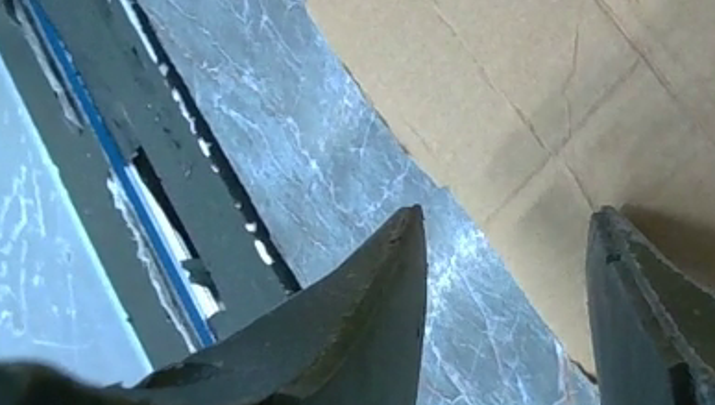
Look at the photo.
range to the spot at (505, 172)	0.166 m.
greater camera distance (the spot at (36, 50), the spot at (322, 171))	The spot at (36, 50).
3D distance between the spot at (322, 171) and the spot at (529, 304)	0.075 m.
